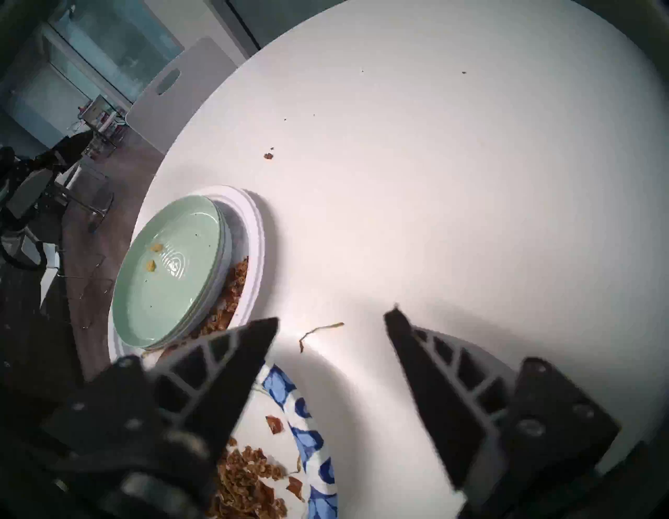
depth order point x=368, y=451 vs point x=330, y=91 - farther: point x=330, y=91
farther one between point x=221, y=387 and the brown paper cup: brown paper cup not found
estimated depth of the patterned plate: 12.6 cm
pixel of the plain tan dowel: not found
